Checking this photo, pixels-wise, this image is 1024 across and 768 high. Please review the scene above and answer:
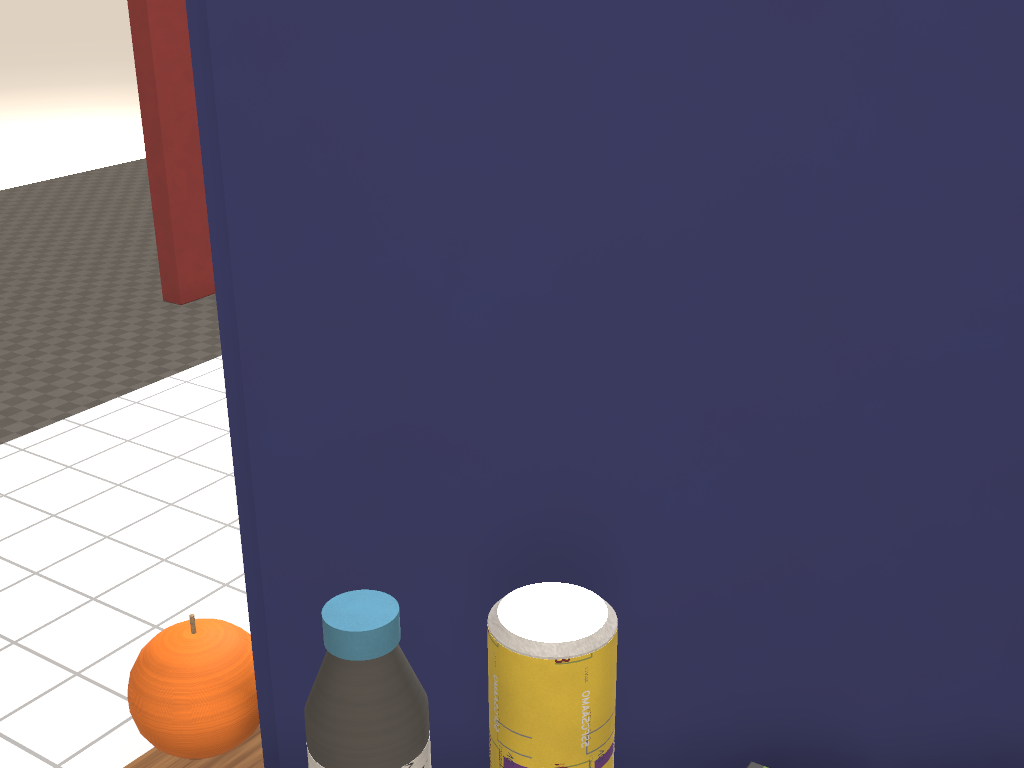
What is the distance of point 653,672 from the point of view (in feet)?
1.892

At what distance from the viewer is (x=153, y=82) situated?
3561 millimetres

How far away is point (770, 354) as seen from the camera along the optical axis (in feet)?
1.695

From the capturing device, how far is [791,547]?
21.68 inches

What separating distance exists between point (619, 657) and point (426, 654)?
0.295 ft

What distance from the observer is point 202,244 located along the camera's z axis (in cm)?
383.2

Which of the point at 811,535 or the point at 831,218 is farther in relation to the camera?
the point at 811,535

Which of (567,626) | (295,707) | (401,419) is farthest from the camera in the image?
(295,707)

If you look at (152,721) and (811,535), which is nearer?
(811,535)

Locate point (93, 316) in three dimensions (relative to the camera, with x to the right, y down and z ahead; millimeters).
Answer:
(-1265, -204, 3723)

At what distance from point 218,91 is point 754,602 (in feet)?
1.052

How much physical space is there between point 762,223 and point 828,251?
3.0 cm

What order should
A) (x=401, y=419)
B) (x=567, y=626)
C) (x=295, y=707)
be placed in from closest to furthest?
(x=567, y=626)
(x=401, y=419)
(x=295, y=707)

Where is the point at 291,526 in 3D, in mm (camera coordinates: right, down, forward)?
(-99, 64, 551)

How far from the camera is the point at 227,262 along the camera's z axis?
509 mm

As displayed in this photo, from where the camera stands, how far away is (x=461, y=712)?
58.7cm

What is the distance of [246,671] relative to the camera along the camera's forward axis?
1.985ft

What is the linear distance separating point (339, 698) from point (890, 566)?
0.253 meters

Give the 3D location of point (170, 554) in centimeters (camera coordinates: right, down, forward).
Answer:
(-22.6, 11.3, 81.5)

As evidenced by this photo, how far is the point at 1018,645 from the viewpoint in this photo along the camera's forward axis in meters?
0.568

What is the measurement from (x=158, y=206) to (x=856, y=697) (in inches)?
135.52

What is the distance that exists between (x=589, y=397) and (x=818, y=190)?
0.415ft
